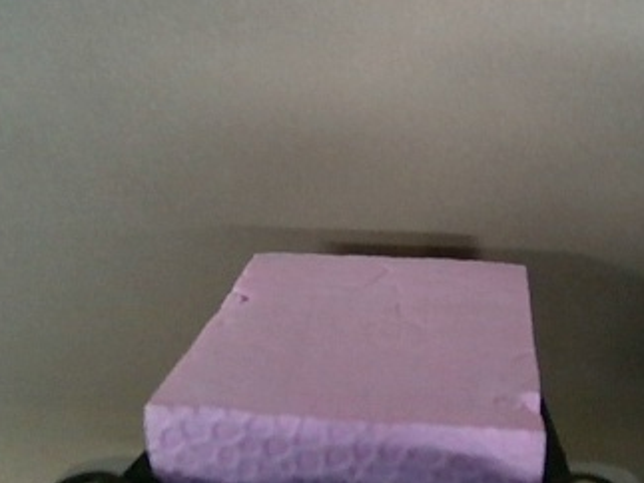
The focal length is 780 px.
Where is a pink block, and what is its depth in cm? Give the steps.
Pixel: (347, 436)
Endpoints: (148, 437), (543, 437)
Size in the image = 543 − 148 = 395 px
Actual size ≈ 5.8 cm
Distance = focal length × actual size ÷ size in the image = 780 × 5.8 ÷ 395 = 11.5 cm
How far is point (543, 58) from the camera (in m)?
0.179
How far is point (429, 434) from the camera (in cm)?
10.9
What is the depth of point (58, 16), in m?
0.180
